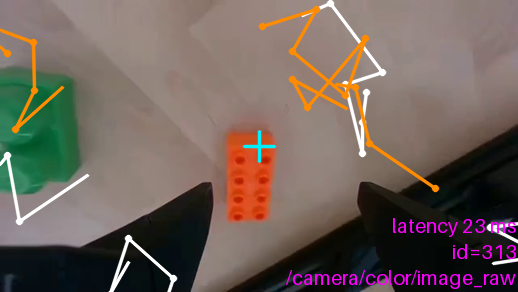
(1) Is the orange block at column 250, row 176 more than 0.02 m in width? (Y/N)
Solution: Y
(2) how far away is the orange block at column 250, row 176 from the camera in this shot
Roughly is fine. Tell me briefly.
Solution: The orange block at column 250, row 176 sits about 0.18 m away.
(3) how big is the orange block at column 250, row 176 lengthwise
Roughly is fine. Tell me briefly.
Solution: Estimated 0.06 m.
